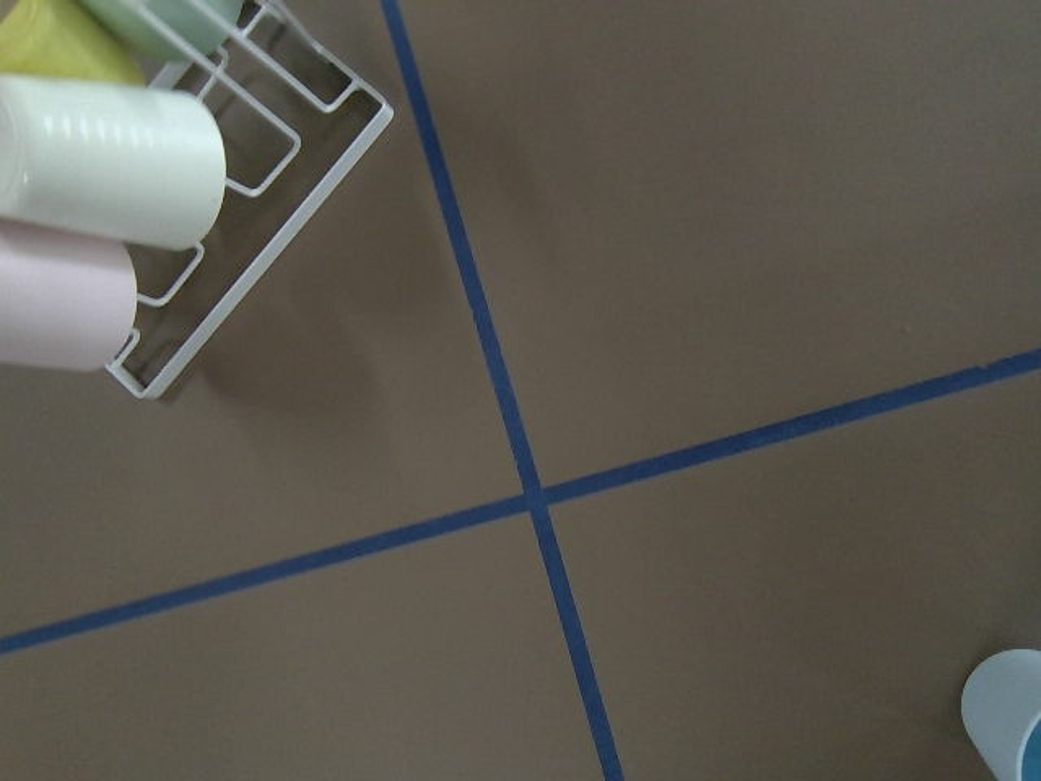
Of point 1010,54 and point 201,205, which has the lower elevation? point 1010,54
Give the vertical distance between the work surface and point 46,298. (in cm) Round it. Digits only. 12
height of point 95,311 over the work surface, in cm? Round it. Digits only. 10
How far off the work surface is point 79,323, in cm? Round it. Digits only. 10
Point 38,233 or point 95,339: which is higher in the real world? point 38,233
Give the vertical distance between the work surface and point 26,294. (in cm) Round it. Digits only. 13
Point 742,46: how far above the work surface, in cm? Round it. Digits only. 0
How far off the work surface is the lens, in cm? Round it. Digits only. 41
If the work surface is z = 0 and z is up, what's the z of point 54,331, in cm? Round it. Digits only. 11
